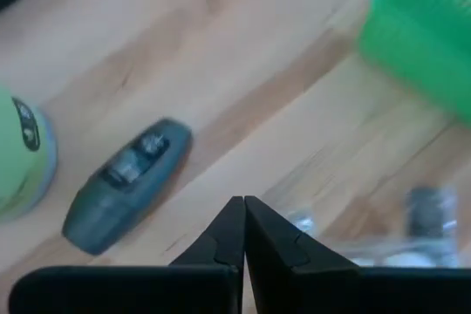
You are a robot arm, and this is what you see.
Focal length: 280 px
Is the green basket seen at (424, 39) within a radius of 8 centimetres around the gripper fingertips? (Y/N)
N.
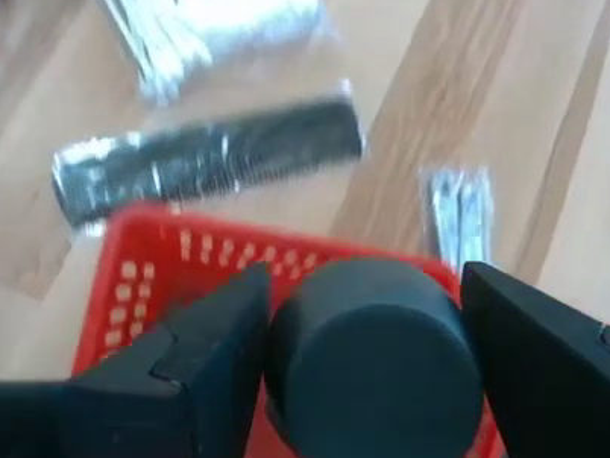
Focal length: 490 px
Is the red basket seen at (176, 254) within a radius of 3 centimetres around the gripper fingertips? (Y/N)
N.
